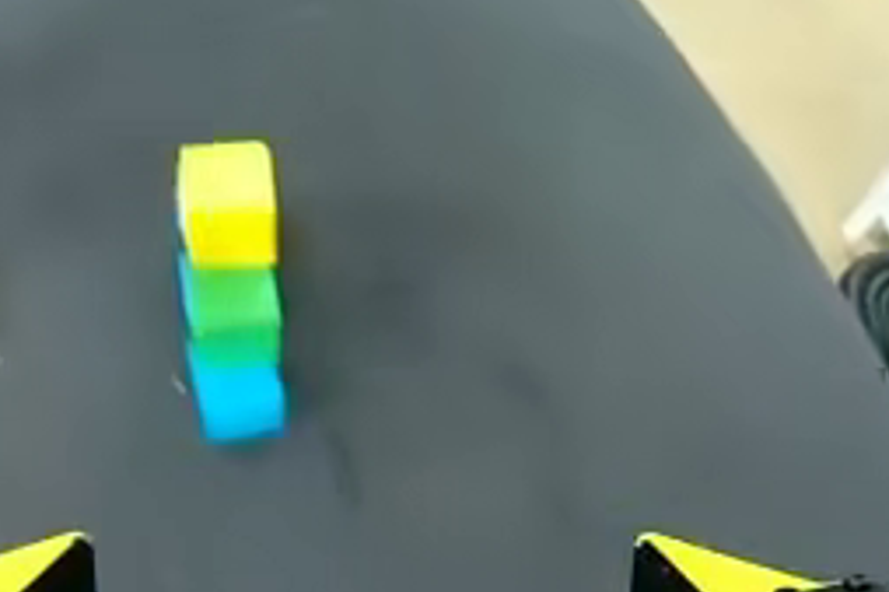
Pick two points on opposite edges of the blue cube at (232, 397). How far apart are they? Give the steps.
Actual size ≈ 3.2 cm
Edges: (197, 397), (285, 397)
Size in pixels = 285 − 197 = 88 px
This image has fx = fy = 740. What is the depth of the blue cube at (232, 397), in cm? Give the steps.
Depth = focal length × actual size ÷ size in pixels = 740 × 3.2 ÷ 88 = 26.9 cm
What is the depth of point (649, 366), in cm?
32.7
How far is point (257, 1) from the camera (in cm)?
44.5
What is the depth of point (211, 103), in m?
0.39
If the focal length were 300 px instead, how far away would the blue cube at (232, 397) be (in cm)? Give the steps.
Depth = focal length × actual size ÷ size in pixels = 300 × 3.2 ÷ 88 = 10.9 cm
